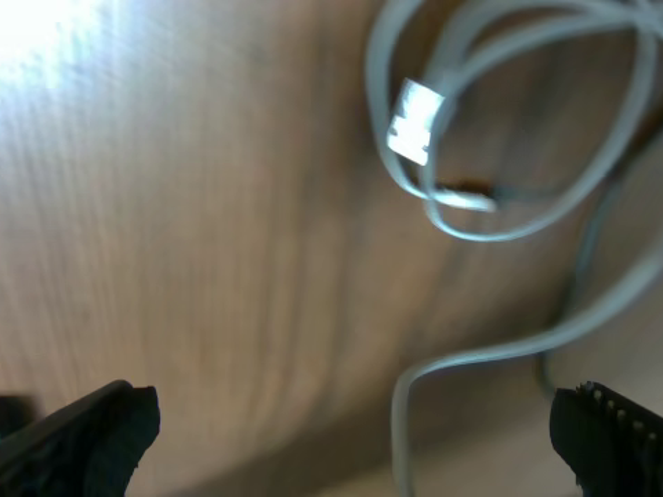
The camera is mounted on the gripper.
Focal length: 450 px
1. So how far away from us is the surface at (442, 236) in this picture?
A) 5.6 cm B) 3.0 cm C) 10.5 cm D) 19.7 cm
D
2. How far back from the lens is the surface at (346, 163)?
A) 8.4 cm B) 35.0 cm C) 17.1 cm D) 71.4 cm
C
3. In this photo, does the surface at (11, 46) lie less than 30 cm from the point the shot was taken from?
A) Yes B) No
A
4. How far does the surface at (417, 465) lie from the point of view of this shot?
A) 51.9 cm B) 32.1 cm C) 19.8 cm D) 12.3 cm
B
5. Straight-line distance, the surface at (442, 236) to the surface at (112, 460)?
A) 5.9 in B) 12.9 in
A
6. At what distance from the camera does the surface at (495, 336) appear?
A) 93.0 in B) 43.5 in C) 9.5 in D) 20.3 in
C
